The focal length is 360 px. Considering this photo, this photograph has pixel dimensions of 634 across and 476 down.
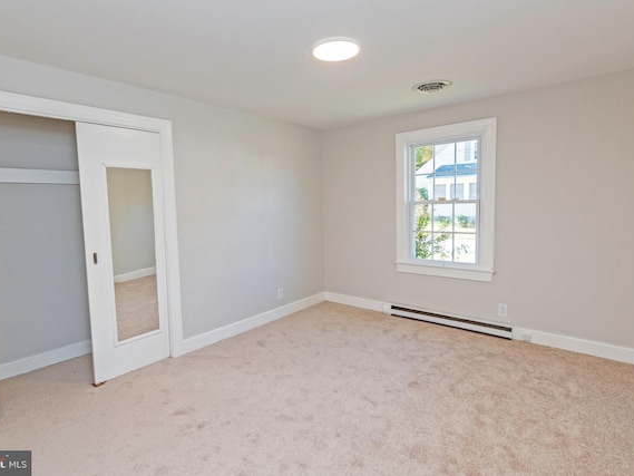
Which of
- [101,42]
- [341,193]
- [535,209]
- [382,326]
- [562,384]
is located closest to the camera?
[101,42]

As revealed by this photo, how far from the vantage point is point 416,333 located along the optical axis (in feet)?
12.1

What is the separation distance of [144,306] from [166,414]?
3.55 ft

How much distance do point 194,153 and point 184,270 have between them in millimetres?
1100

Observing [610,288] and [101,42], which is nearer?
[101,42]

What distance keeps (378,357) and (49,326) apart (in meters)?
2.97

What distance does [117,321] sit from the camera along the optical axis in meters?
2.89

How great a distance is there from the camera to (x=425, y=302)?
13.5 feet

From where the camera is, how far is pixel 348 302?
15.6 ft

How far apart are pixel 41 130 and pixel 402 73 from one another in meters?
3.10

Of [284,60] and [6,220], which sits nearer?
[284,60]

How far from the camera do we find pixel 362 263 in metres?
4.59

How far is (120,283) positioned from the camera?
115 inches

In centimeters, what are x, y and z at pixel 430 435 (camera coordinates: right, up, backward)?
(66, -116, -210)

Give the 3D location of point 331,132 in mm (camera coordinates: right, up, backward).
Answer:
(187, 1391, -4680)

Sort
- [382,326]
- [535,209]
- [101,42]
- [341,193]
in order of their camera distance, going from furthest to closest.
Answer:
[341,193], [382,326], [535,209], [101,42]

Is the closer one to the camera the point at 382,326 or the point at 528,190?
the point at 528,190

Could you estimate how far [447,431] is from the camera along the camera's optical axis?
6.97 feet

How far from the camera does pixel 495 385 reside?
2.65m

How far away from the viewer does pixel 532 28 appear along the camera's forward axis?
6.76ft

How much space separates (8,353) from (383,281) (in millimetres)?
3735

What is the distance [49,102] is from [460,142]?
362cm

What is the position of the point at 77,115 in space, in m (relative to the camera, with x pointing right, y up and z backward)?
(-1.74, 0.89, -2.55)
